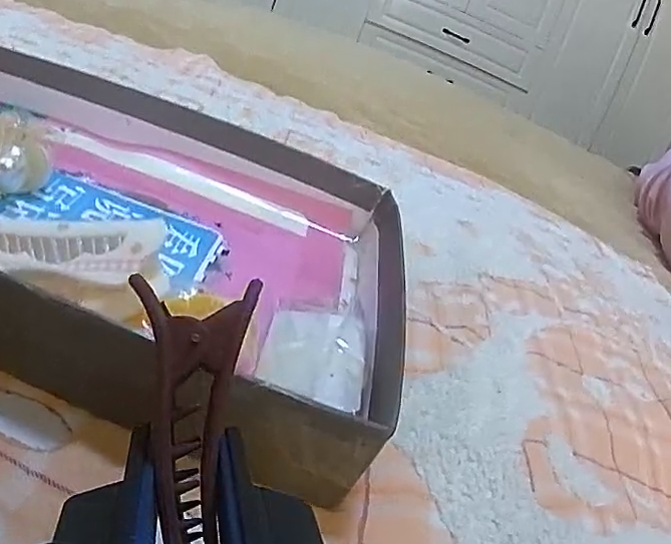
front-most of the surface at (241, 24), the surface at (402, 292):
The surface at (402, 292)
the surface at (402, 292) distance from the surface at (73, 542):
8 inches
dist the surface at (129, 130) to the surface at (432, 310):
8 inches
camera depth of the surface at (163, 37):
29 inches
the surface at (436, 70) / the surface at (163, 37) distance:
82 inches
